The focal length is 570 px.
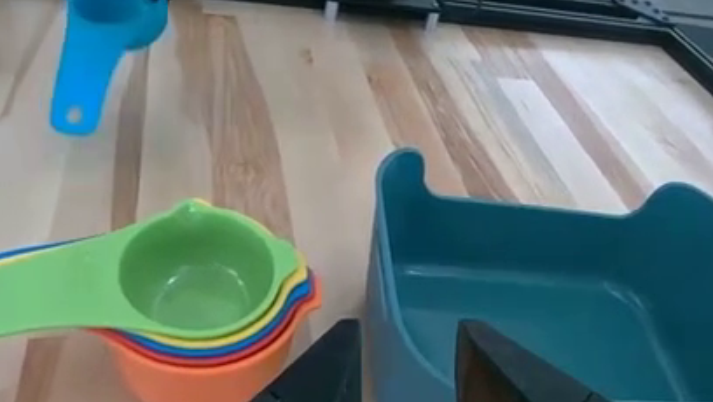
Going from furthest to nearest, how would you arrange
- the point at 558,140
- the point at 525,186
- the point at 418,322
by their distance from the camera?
the point at 558,140
the point at 525,186
the point at 418,322

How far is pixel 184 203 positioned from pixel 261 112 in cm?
19.6

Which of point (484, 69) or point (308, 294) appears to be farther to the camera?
point (484, 69)

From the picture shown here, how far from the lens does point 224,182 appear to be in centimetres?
36.1

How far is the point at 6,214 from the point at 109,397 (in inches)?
5.13

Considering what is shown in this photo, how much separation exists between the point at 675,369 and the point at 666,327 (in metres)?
0.03

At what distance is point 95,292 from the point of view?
20.4 cm

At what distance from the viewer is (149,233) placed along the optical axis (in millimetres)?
234

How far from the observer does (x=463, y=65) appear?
1.832 ft

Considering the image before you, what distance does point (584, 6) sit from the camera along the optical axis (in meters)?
0.71

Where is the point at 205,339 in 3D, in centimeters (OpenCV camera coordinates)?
(-5.5, 5.0, 20.3)

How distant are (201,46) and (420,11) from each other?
226mm

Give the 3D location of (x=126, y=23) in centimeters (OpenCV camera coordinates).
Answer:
(-14.4, -11.1, 36.5)

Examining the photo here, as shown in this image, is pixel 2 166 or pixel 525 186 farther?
pixel 525 186

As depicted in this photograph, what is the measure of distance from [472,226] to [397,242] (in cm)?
4.4

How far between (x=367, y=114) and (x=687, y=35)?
47.4 centimetres

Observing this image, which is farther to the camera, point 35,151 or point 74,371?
point 35,151

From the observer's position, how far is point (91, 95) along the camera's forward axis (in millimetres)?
358

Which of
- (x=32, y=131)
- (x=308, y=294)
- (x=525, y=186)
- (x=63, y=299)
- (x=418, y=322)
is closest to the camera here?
(x=63, y=299)

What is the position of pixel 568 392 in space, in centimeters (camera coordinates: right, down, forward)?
(2.8, 2.5, 7.3)

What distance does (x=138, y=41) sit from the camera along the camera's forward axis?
0.37 m

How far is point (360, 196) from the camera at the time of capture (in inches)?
14.92

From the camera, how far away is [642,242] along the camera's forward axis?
0.34m
